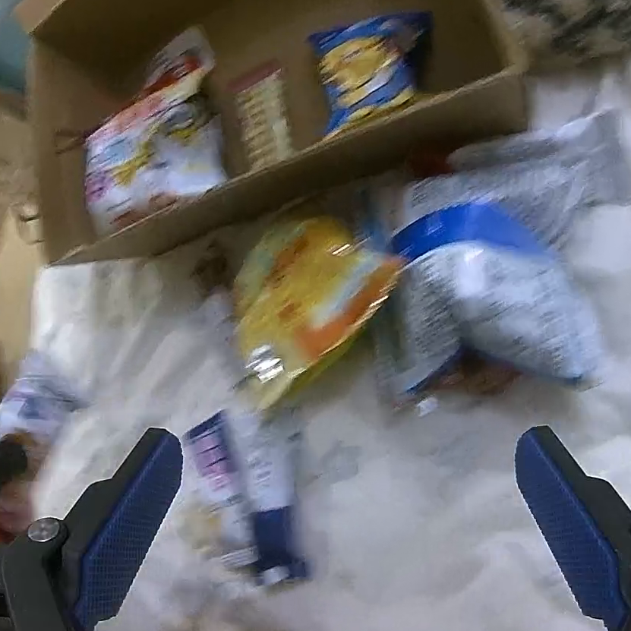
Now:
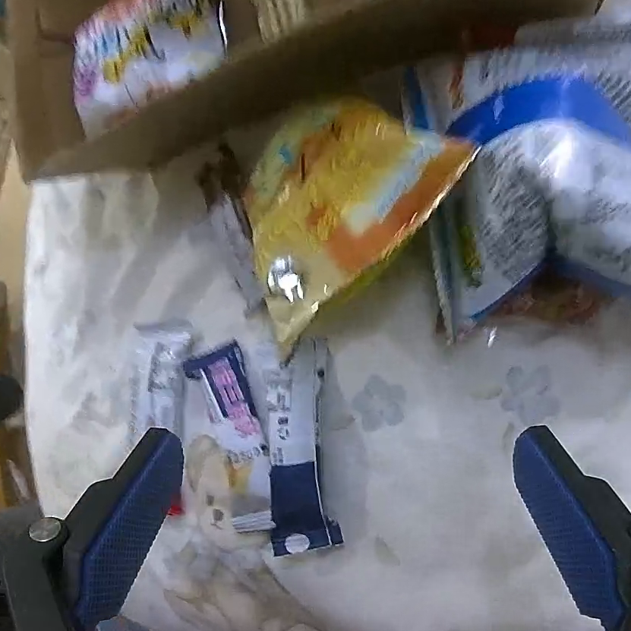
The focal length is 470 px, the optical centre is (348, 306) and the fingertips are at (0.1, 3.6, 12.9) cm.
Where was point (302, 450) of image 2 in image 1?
[278, 498]
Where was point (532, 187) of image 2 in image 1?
[440, 297]
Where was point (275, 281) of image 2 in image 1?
[254, 364]
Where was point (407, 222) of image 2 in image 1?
[352, 323]
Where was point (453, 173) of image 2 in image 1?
[385, 285]
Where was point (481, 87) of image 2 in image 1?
[412, 211]
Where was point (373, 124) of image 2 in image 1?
[329, 244]
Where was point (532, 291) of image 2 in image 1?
[460, 370]
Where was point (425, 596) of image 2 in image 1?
[379, 619]
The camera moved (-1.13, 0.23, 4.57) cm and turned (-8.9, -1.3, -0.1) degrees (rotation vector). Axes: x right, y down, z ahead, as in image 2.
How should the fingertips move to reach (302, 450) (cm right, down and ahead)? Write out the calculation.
Match in image 1: (278, 498)
Lens distortion: too large to triangulate
Estimated depth ≈ 17.7 cm
Right of the camera ≈ -1.8 cm
Down from the camera ≈ 5.6 cm
Offset = (right, down, depth) − fingertips = (-1.8, 5.6, 17.7) − (0.1, 3.6, 12.9) = (-1.9, 2.0, 4.8) cm
If I closed now, would that point be between the fingertips? no
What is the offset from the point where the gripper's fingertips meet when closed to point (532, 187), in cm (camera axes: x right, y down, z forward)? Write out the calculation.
Match in image 1: (440, 297)
Lens distortion: too large to triangulate
Estimated depth ≈ 11.1 cm
Right of the camera ≈ 4.7 cm
Down from the camera ≈ -3.0 cm
Offset = (right, down, depth) − fingertips = (4.7, -3.0, 11.1) − (0.1, 3.6, 12.9) = (4.6, -6.6, -1.8) cm
If I closed now, would that point be between the fingertips? no
